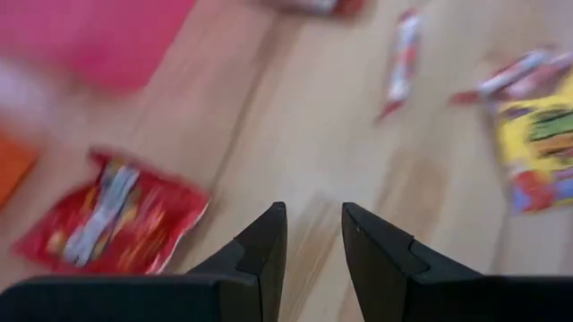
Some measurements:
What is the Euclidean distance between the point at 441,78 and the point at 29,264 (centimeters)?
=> Roughly 28.6 centimeters.
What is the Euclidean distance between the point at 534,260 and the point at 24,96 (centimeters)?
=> Roughly 34.5 centimeters.
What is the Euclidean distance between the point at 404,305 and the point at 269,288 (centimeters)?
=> Roughly 3.0 centimeters.
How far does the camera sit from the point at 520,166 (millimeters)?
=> Maybe 195 millimeters.
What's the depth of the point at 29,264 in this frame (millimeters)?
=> Approximately 160 millimeters.
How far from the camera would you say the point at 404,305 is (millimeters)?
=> Somewhere near 61 millimeters.
